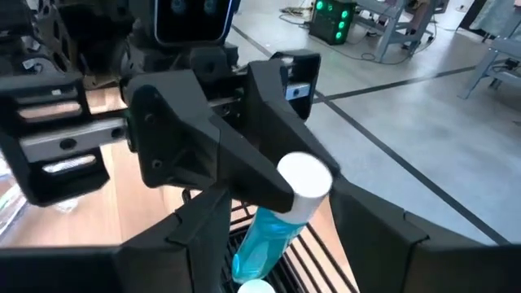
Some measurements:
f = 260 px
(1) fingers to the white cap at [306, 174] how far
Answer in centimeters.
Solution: 1.2 cm
